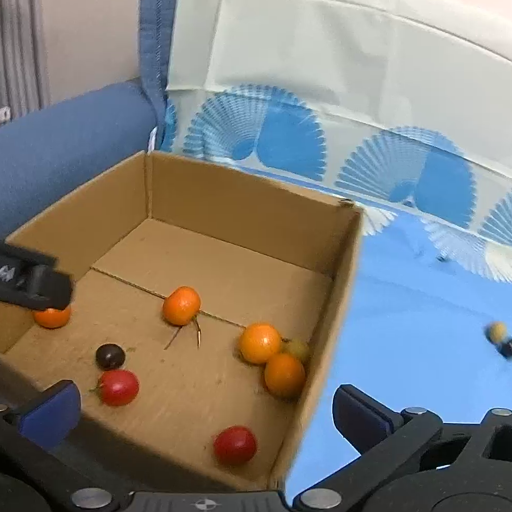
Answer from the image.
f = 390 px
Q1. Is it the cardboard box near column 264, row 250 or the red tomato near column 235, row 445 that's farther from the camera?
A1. The cardboard box is further away.

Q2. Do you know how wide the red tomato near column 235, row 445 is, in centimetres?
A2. roughly 3.2 cm

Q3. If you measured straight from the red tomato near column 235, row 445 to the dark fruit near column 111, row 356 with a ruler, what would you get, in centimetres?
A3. Estimated: 13.4 cm.

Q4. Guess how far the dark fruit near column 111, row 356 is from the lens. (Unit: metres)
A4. Depth: 0.332 m.

